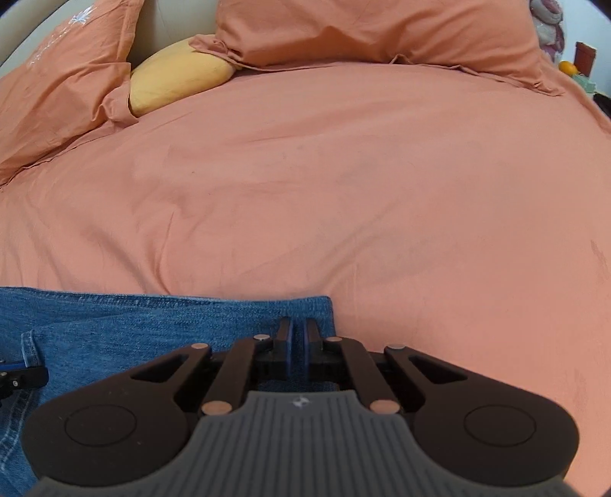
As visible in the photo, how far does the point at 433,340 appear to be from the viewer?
0.146 meters

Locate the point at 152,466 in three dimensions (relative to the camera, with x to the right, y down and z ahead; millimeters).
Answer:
(-27, 37, 35)

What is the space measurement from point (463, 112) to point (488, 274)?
0.749 ft

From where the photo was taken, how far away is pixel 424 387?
6.2 centimetres

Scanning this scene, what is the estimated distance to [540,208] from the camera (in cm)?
18.2

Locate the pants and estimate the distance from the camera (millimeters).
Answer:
(152,325), 158 millimeters

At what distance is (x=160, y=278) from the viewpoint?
19.4 centimetres

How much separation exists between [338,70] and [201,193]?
0.982 ft

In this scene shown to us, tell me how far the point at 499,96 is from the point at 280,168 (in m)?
0.365

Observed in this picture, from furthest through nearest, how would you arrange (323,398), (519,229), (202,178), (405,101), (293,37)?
(293,37)
(405,101)
(202,178)
(519,229)
(323,398)

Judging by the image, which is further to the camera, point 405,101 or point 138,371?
point 405,101

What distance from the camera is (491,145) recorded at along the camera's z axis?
0.760 ft

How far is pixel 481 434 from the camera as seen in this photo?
0.041m

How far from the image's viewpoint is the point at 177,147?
0.290 meters

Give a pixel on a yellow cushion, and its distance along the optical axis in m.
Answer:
(179,75), 0.375 m

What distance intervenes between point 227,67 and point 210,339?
0.459 meters

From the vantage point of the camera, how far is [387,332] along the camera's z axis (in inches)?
6.07

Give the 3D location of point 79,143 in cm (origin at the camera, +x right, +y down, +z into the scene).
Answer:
(-45.3, -23.1, 39.6)
